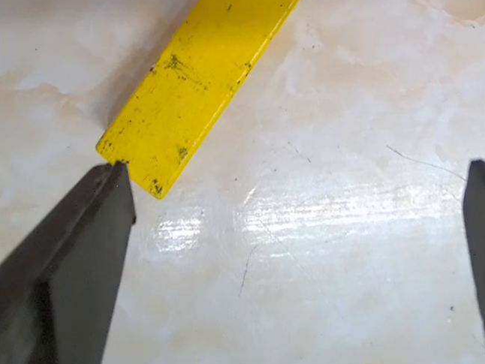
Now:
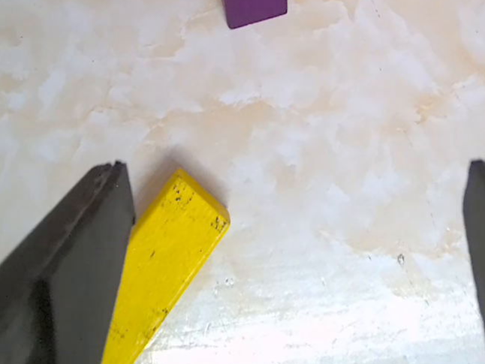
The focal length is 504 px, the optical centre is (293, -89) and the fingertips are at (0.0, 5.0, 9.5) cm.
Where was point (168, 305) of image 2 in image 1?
[251, 59]
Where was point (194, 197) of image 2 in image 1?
out of view
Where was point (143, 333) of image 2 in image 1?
[227, 86]
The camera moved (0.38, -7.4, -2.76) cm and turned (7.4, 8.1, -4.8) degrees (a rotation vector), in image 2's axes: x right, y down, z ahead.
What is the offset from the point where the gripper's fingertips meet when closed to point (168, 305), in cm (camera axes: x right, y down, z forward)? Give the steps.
Same point in image 1: (251, 59)
Lens distortion: small, but non-square pixels can throw off triangulation
Estimated depth ≈ 19.6 cm
Right of the camera ≈ -4.9 cm
Down from the camera ≈ 14.4 cm
From the fingertips = (right, down, depth) − fingertips = (-4.9, 14.4, 19.6) − (0.0, 5.0, 9.5) = (-4.9, 9.4, 10.1) cm
Is that point where the fingertips would close? no
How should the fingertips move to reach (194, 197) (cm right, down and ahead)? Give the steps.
Same point in image 1: out of view, so can't triangulate
Estimated depth ≈ 20.4 cm
Right of the camera ≈ -4.0 cm
Down from the camera ≈ 10.9 cm
From the fingertips = (right, down, depth) − fingertips = (-4.0, 10.9, 20.4) − (0.0, 5.0, 9.5) = (-4.0, 5.9, 10.9) cm
Is that point where the fingertips would close? no
